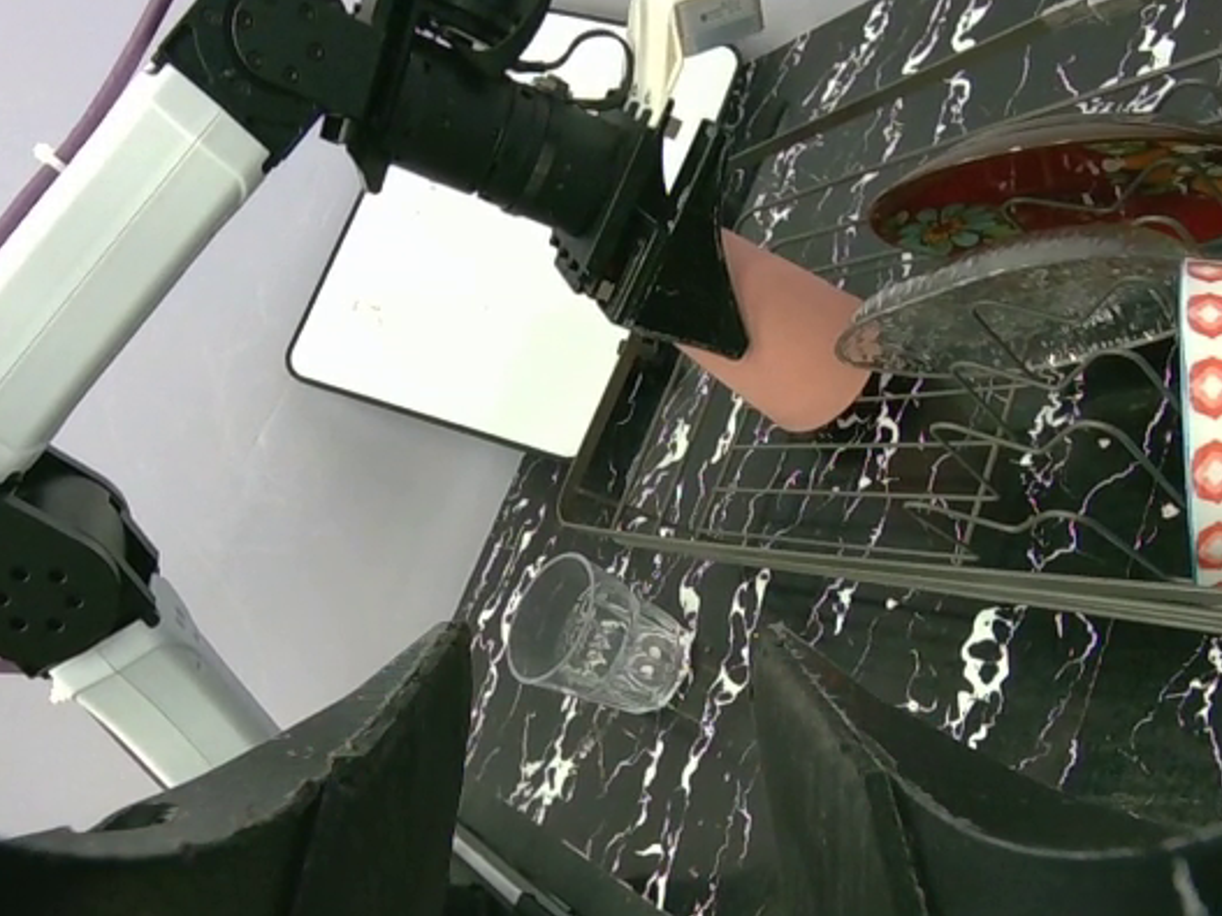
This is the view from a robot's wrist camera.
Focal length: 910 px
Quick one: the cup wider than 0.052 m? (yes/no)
yes
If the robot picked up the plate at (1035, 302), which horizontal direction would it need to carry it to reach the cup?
left
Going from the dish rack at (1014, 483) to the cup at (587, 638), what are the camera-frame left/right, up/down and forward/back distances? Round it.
0.21 m left, 0.09 m down, 0.10 m forward
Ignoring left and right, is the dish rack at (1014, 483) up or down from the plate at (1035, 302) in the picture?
down
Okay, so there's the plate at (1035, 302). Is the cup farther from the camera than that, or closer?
farther
